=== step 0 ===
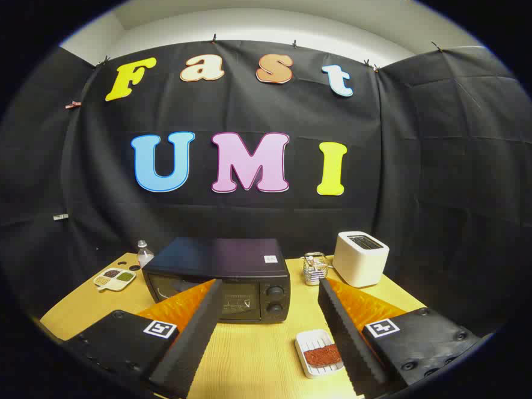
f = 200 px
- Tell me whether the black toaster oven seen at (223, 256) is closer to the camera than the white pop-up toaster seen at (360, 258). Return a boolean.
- true
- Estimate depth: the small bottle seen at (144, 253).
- Its depth is about 502 mm.
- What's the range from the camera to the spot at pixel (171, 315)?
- The camera is 83 mm from the spot at pixel (171, 315).
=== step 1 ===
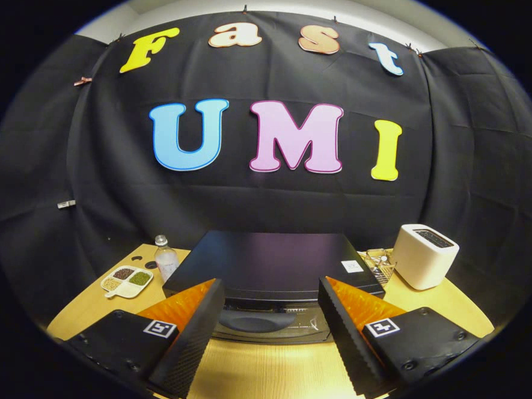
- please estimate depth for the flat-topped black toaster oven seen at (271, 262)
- I'd estimate 314 mm.
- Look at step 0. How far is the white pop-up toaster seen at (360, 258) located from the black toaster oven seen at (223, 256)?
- Estimated: 399 mm.
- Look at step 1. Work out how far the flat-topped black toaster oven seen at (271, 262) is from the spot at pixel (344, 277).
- Best guess: 122 mm.
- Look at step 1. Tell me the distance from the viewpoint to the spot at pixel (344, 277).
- 264 mm.
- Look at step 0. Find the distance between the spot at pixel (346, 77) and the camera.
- Close to 937 mm.
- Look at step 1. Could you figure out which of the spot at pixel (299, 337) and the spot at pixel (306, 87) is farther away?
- The spot at pixel (306, 87) sits farther back.
